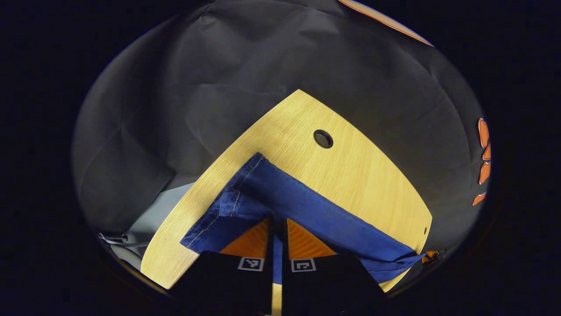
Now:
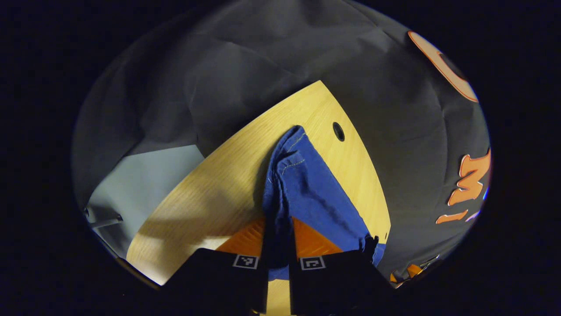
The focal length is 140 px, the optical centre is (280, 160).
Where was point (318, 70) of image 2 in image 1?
[291, 80]
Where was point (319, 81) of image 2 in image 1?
[297, 91]
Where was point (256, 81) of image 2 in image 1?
[243, 110]
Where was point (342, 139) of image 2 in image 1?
[329, 145]
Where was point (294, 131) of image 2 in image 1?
[252, 157]
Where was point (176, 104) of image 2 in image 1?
[191, 143]
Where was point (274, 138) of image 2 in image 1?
[233, 169]
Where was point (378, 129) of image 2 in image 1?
[377, 119]
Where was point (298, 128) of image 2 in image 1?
[255, 154]
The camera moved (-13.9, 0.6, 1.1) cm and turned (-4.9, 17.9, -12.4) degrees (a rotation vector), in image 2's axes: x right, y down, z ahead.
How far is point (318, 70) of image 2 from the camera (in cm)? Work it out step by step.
Same point in image 1: (291, 80)
Lens distortion: too large to triangulate
Depth ≈ 34.6 cm
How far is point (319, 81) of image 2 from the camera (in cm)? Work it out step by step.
Same point in image 1: (297, 91)
Lens distortion: too large to triangulate
Depth ≈ 38.0 cm
